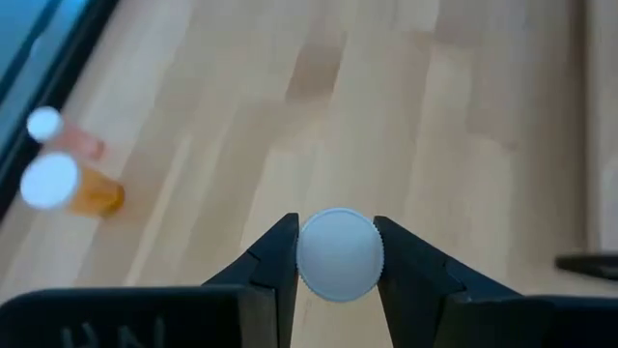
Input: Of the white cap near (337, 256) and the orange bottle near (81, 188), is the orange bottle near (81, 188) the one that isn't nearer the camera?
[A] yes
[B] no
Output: A
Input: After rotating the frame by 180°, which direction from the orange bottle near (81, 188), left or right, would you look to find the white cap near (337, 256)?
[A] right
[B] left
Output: B
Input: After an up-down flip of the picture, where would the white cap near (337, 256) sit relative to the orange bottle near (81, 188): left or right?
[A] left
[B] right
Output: B
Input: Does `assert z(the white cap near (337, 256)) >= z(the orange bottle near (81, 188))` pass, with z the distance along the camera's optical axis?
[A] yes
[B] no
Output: B
